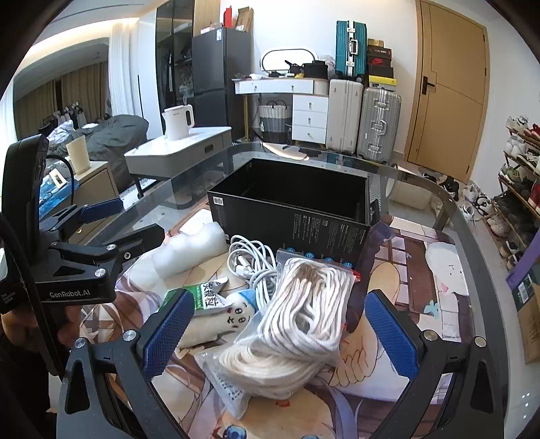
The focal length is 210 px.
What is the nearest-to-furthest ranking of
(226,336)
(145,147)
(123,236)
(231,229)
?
(123,236), (226,336), (231,229), (145,147)

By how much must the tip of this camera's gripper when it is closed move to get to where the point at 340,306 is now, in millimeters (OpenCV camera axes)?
(44, 18, 16)

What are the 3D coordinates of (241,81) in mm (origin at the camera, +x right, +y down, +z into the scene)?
(-405, -1582, 1692)

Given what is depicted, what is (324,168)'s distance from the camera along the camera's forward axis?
10.92 inches

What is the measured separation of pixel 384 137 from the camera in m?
1.52

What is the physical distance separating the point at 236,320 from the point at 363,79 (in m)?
2.02

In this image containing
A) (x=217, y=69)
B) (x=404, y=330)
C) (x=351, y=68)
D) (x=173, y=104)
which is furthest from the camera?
(x=173, y=104)

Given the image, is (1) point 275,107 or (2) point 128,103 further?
(2) point 128,103

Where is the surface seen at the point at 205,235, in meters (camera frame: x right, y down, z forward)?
(-0.084, 0.002, 0.224)

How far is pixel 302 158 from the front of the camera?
21.46 inches

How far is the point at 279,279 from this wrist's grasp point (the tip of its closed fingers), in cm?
3.8

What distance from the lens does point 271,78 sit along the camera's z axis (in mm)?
1597

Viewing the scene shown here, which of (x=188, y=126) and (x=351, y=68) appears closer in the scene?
(x=188, y=126)

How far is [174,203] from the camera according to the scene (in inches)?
13.79

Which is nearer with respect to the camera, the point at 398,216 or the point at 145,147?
the point at 398,216

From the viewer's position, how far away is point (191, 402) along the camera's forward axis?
11.6cm

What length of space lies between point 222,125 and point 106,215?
227.2cm

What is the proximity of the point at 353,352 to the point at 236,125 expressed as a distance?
8.079 feet

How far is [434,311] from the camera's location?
0.18m

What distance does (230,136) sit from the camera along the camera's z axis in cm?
129.6

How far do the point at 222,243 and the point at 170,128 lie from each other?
4.154 ft

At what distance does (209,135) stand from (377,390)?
1.38m

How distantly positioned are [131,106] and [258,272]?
388.2cm

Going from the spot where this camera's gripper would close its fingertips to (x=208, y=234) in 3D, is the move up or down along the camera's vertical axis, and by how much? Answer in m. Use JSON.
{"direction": "up", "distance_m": 0.036}

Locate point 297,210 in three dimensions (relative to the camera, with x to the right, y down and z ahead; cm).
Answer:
(1.7, -2.2, 19.4)

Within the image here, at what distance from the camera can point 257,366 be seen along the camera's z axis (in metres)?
0.11

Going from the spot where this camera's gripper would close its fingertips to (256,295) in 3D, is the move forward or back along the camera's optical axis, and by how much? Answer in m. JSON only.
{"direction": "forward", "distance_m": 0.041}
